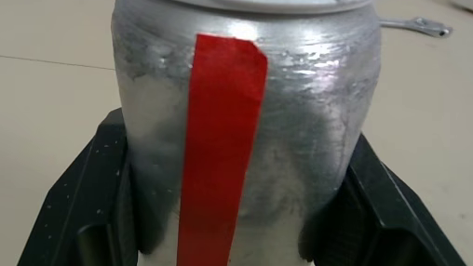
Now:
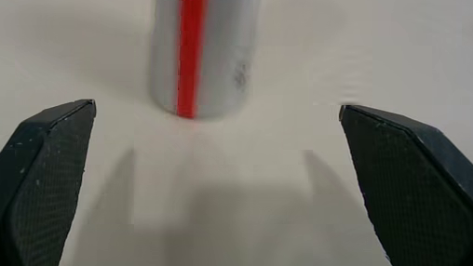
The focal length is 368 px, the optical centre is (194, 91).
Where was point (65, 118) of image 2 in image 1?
on the gripper
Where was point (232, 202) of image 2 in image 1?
out of view
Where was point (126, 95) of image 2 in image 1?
out of view
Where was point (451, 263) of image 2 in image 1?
on the gripper
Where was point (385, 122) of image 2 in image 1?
on the gripper
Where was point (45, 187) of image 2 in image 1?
on the gripper
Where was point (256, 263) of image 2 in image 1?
out of view
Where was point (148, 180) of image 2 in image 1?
out of view
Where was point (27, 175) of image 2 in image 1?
on the gripper
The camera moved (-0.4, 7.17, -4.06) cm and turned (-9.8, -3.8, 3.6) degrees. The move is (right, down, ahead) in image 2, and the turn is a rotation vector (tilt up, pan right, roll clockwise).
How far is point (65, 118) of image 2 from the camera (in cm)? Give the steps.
Same point in image 1: it moves with the camera, so can't triangulate
Estimated depth: about 8.4 cm
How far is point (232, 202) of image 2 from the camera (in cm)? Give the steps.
Same point in image 1: out of view, so can't triangulate
Estimated depth: about 14.8 cm
